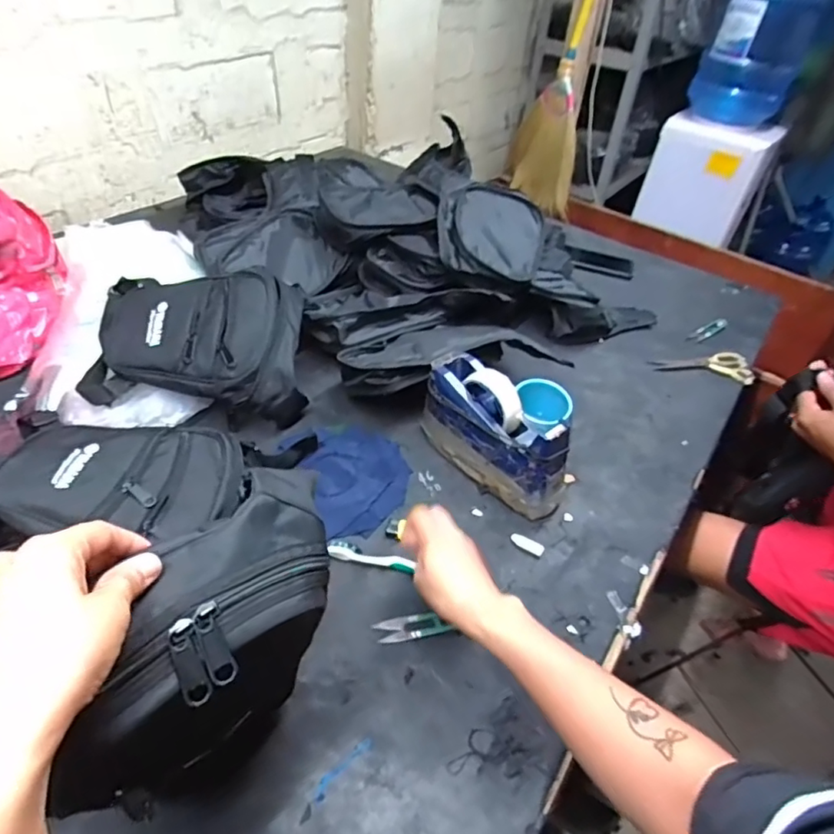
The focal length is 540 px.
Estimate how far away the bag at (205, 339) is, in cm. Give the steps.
Edges: (75, 388), (299, 390)
True size across the view ≈ 30.4 cm
Apparent size = √((299 − 75)² + (390 − 388)²) = 224 px
Distance = focal length × true size ÷ apparent size = 540 × 30.4 ÷ 224 = 73.3 cm
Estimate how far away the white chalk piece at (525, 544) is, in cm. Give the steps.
Edges: (510, 536), (543, 553)
True size across the view ≈ 4.3 cm
Apparent size = √((543 − 510)² + (553 − 536)²) = 37 px
Distance = focal length × true size ÷ apparent size = 540 × 4.3 ÷ 37 = 62.8 cm
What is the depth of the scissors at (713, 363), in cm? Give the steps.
Edges: (651, 361), (755, 379)
True size across the view ≈ 17.5 cm
Apparent size = √((755 − 651)² + (379 − 361)²) = 106 px
Distance = focal length × true size ÷ apparent size = 540 × 17.5 ÷ 106 = 89.2 cm
